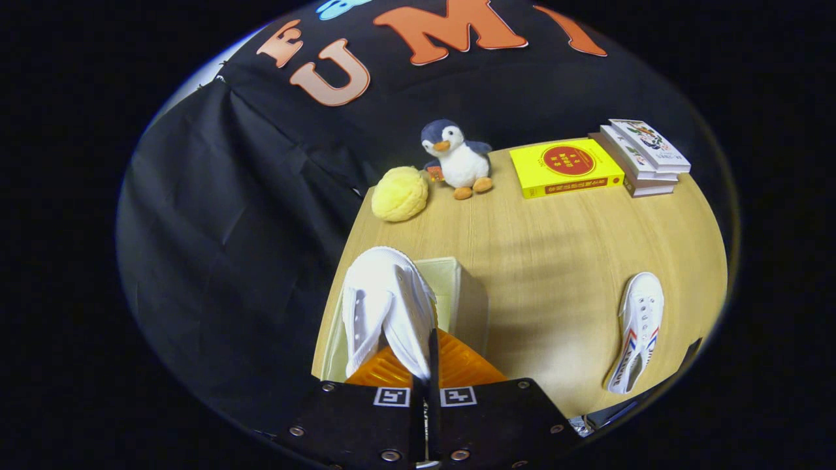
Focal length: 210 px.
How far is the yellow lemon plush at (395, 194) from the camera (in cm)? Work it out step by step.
Actual size ~ 13.9 cm
Edges: (372, 194), (427, 194)
Size in pixels = 427 - 372 = 55 px
Depth = focal length * actual size / size in pixels = 210 * 13.9 / 55 = 53.1 cm
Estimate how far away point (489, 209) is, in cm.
45.9
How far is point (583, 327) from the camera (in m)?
0.244
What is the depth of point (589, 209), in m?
0.336
